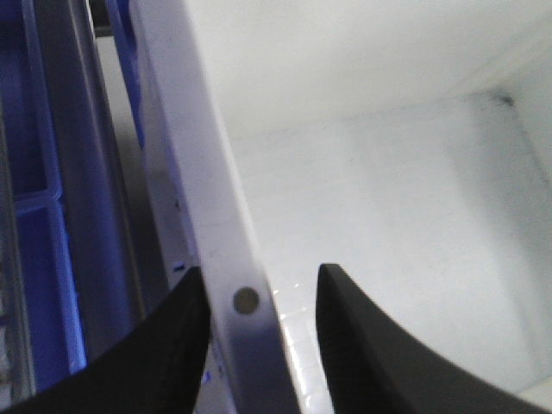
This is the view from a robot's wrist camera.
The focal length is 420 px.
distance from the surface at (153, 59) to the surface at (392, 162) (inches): 10.9
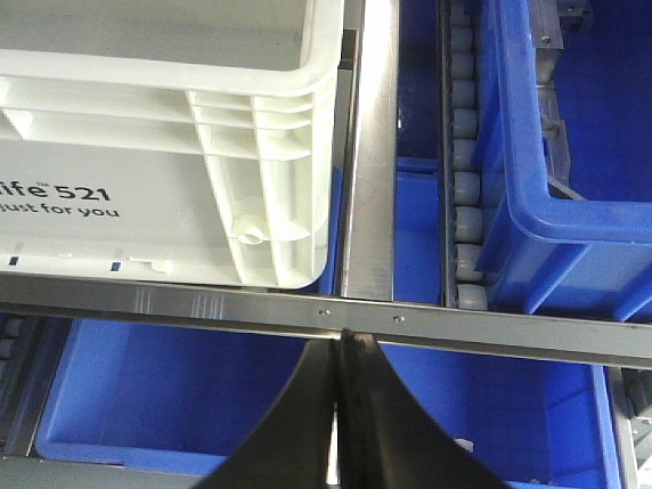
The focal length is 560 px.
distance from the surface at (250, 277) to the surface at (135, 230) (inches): 3.3
